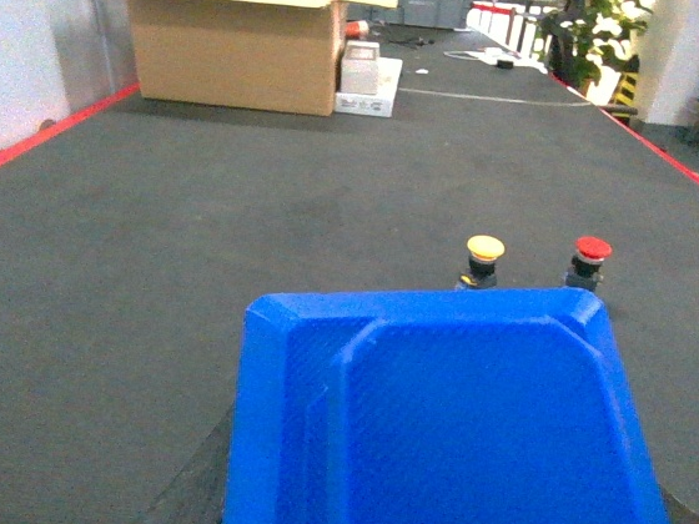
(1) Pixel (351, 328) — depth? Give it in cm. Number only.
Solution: 6.9
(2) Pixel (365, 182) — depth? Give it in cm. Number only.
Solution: 87.8
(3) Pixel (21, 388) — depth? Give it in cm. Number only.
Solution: 43.8
